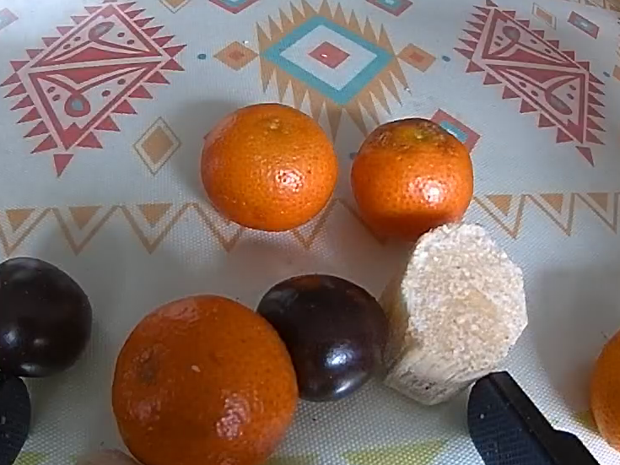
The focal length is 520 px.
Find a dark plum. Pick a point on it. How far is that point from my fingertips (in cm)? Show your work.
Where the fingertips would meet: at (249, 359), depth: about 13.1 cm
Dark plum: at (329, 324), depth: about 10.0 cm
Ahead = object depth - fingertip depth = 10.0 - 13.1 = -3.1 cm
Right of the fingertips: about 1.6 cm
Down from the fingertips: about -1.5 cm
Distance = sqrt(ahead^2 + right^2 + down^2) = sqrt((-3.1)^2 + 1.6^2 + (-1.5)^2) = 3.8 cm
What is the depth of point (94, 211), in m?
0.145
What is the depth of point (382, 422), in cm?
10.9
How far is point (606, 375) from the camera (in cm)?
9.6
